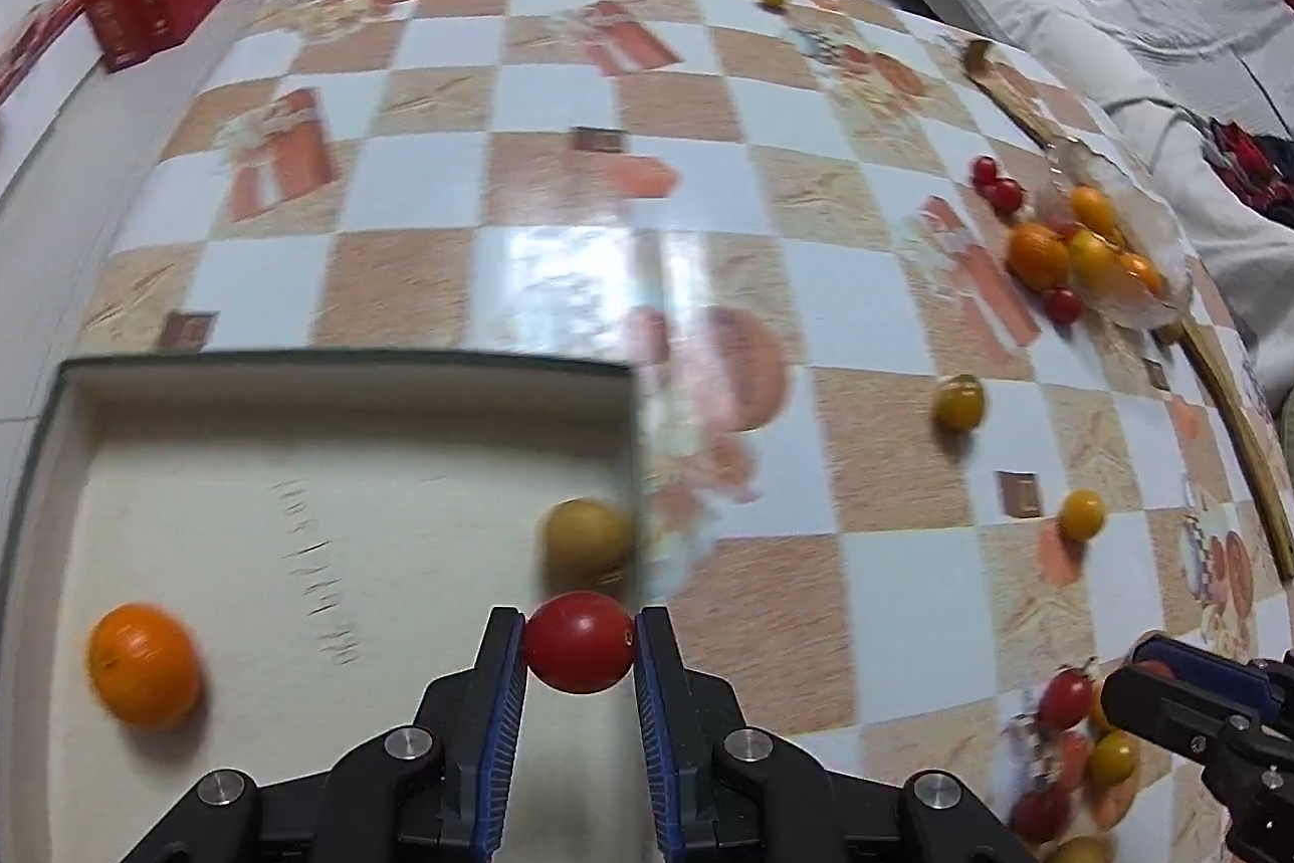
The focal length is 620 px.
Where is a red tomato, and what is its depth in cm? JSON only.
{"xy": [583, 634], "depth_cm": 10.9}
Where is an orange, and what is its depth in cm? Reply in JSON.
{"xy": [148, 675], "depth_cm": 13.3}
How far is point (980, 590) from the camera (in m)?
0.193
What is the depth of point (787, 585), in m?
0.192
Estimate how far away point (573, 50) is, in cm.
29.8
